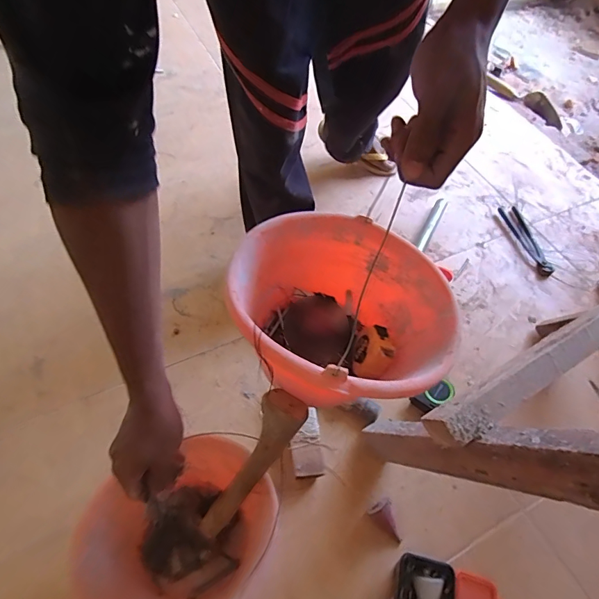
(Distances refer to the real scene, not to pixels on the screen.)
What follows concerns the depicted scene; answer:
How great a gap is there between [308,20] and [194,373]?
611 mm

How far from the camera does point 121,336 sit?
34.9 centimetres

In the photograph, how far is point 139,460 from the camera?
0.40 meters

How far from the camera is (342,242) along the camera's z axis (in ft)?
1.70

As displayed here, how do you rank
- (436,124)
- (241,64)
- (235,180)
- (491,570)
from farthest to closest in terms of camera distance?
(235,180)
(491,570)
(241,64)
(436,124)

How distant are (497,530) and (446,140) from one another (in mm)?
675

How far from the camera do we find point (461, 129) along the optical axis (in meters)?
0.28

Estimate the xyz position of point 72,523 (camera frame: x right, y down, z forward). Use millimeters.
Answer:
(-342, 338, 633)

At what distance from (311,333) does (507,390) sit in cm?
25.5

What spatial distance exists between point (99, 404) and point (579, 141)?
5.135 ft

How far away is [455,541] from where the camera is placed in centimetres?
67.5

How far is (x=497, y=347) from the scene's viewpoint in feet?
2.86

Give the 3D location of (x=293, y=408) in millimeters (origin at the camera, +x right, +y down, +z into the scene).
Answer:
(-7, 127, 488)

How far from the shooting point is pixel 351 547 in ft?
2.16

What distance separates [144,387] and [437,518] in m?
0.57

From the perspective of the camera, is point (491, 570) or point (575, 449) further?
point (491, 570)

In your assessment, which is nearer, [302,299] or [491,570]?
[302,299]

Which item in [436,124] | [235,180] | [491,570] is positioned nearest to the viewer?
[436,124]

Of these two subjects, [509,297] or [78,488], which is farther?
[509,297]

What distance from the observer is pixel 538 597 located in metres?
0.65

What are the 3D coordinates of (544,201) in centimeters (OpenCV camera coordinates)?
(65.2, -26.2, 109.7)

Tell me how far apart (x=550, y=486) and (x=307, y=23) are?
0.55m

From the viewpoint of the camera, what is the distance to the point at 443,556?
659 millimetres
